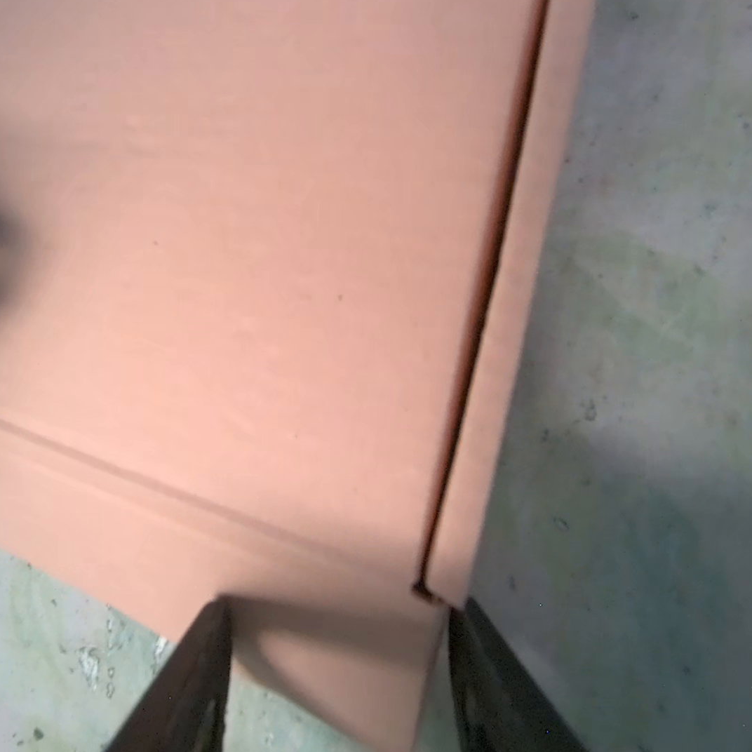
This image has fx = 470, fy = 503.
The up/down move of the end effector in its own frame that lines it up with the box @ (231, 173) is 7.5 centimeters up.
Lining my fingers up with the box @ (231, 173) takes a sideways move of 1.8 centimeters to the left.
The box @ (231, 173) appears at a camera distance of 9.0 centimeters.
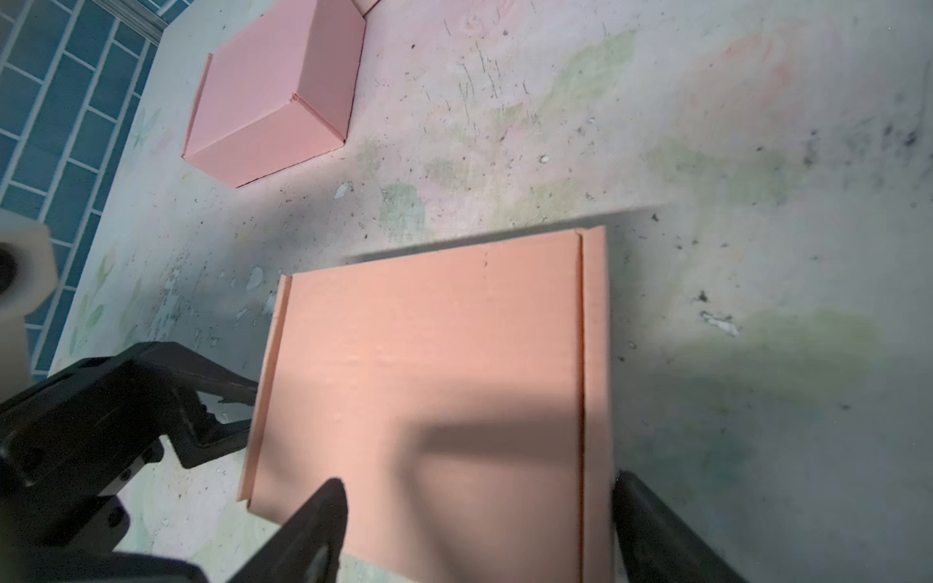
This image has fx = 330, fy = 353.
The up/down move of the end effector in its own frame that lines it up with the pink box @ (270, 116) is 9.4 centimeters up.
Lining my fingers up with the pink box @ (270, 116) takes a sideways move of 13.4 centimeters to the left.
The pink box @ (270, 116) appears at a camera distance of 22.1 centimeters.
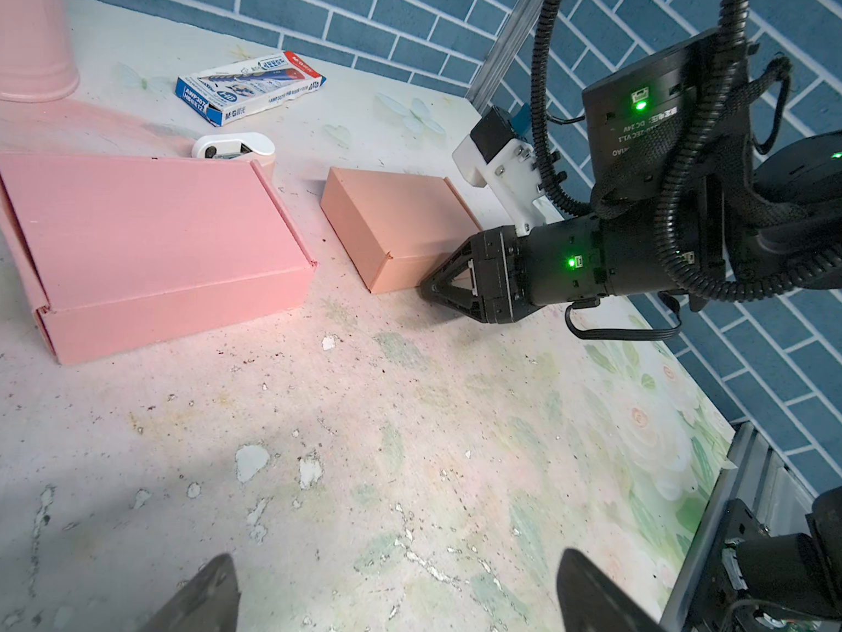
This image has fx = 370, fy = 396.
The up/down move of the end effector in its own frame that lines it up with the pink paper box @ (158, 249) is 4.3 centimeters up.
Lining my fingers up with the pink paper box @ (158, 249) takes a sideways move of 13.3 centimeters to the left.
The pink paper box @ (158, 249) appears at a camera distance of 21.3 centimeters.
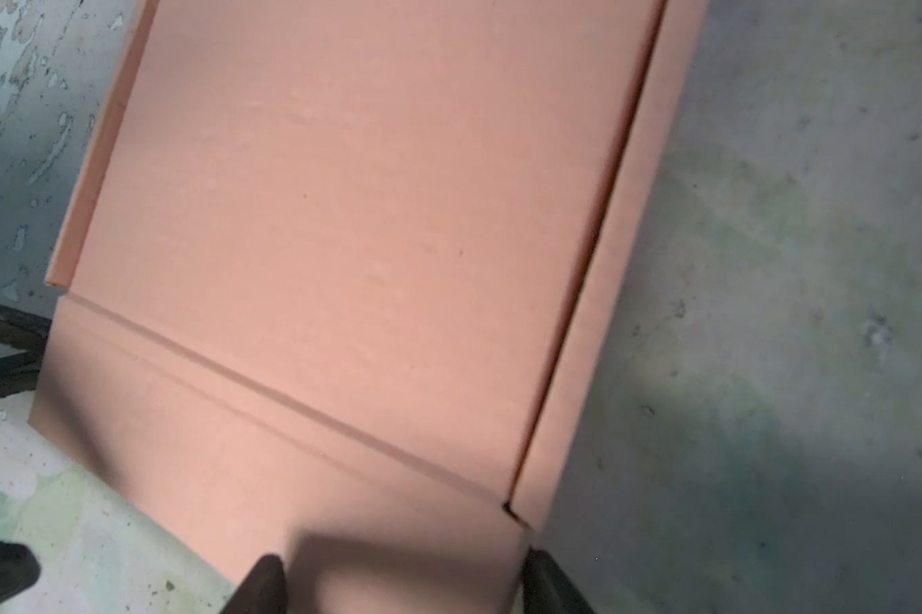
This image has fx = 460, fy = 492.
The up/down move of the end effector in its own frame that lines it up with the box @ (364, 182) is 6.6 centimeters up.
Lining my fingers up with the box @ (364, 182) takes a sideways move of 0.5 centimeters to the left.
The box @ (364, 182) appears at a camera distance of 10.3 centimeters.
